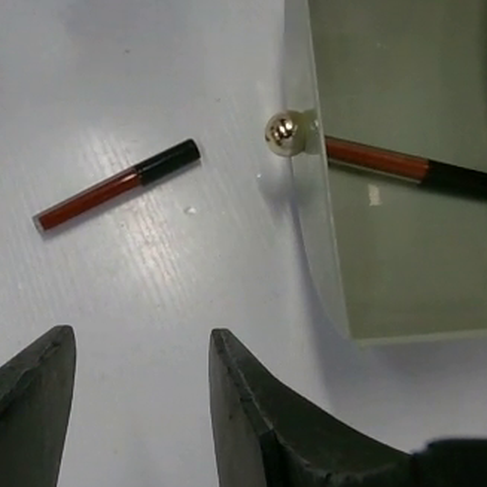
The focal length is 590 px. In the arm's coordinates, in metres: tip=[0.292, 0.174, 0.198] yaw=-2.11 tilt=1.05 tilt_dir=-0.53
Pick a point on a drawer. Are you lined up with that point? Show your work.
Drawer: at (419, 51)
Spot straight below the gripper: (158, 360)
Error right in the image ≈ 0.146 m
Error up in the image ≈ 0.171 m
Image right, in the arm's axes = (cos(yaw), sin(yaw)) = (cos(-2.11), sin(-2.11)) = (-0.513, -0.858)
Image up, in the arm's axes = (-sin(yaw), cos(yaw)) = (0.858, -0.513)
Move = error right × image right + error up × image up = 0.146 × (-0.513, -0.858) + 0.171 × (0.858, -0.513) = (0.072, -0.213) m
New position = tip + move = (0.292, 0.174) + (0.072, -0.213) = (0.364, -0.039) m
Length of the move = √(0.072² + (-0.213)²) = 0.225 m
Lined up (within 0.02 m)? 0.225 ≥ 0.02, so no
